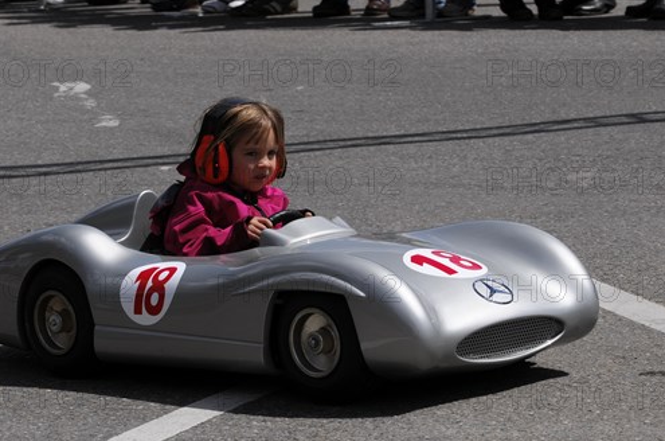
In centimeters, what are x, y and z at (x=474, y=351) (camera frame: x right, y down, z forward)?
(43, 40, 781)

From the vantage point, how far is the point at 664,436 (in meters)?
7.29

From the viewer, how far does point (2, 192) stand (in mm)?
13473

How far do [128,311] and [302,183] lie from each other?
503 centimetres

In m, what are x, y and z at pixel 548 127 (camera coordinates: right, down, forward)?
(1.27, -0.55, 15.16)

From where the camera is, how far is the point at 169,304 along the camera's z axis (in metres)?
8.31

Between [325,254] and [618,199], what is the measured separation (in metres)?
4.74

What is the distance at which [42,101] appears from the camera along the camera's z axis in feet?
57.2

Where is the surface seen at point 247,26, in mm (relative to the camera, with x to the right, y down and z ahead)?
(-714, -1637, 21745)

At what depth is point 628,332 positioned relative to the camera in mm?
9090

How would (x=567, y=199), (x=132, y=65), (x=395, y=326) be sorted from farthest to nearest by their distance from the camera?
(x=132, y=65)
(x=567, y=199)
(x=395, y=326)

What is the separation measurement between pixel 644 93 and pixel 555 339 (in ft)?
27.7

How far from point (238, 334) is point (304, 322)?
0.92 feet

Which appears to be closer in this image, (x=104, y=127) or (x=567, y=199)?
(x=567, y=199)

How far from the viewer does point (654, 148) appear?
1416 cm

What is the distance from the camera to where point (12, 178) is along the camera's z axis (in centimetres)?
1402

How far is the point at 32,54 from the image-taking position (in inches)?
795

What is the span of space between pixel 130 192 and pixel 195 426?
18.6 feet

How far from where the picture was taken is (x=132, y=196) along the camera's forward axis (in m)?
9.36

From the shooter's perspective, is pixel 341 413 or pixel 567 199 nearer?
pixel 341 413

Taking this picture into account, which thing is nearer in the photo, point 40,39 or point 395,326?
point 395,326

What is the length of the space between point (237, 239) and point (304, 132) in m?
6.93

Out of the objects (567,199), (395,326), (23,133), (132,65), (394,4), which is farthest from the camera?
(394,4)
